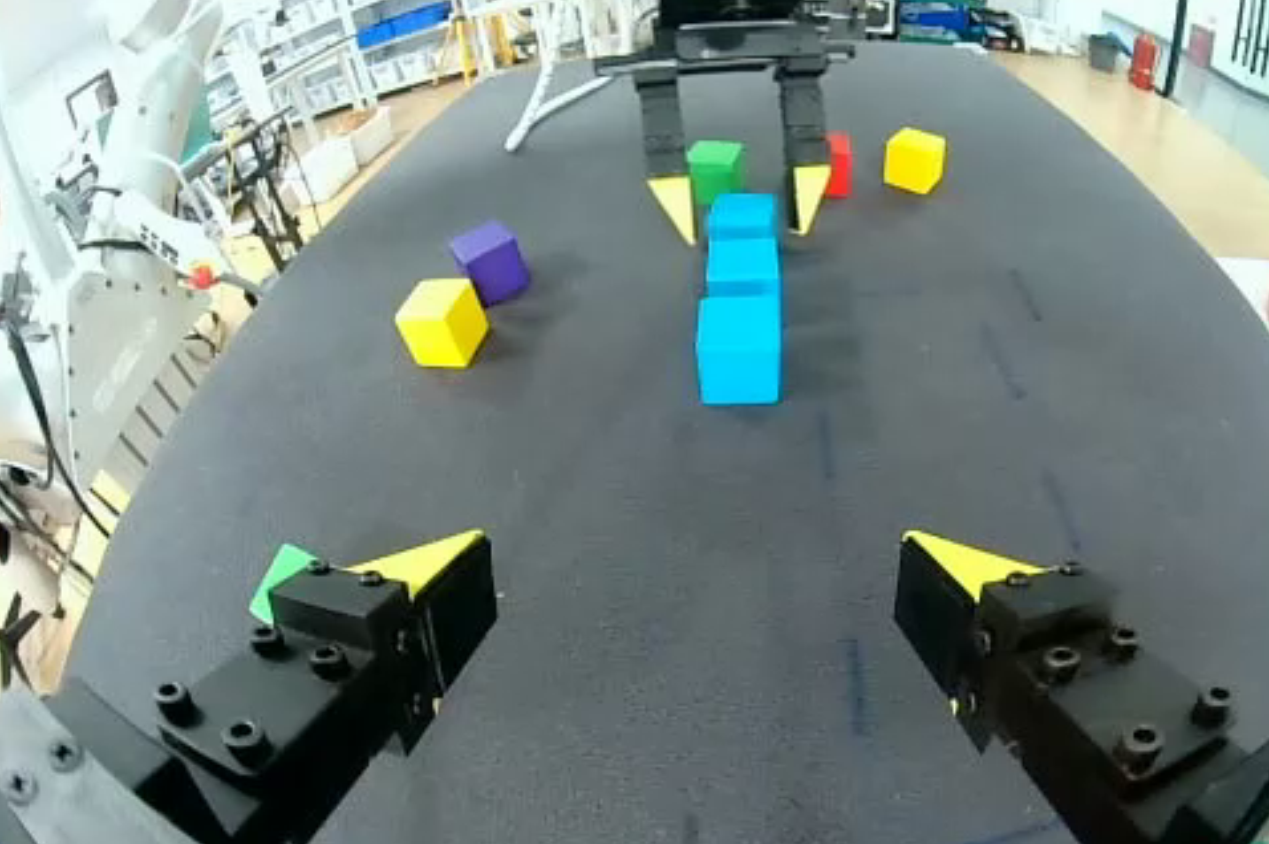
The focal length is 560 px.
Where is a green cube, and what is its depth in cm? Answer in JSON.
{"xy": [712, 163], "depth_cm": 31.5}
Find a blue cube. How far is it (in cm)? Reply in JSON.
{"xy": [736, 325], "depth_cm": 20.6}
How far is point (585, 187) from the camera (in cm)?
37.0
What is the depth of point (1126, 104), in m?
2.63
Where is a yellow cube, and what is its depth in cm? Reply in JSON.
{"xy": [442, 322], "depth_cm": 22.6}
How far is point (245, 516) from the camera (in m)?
0.18
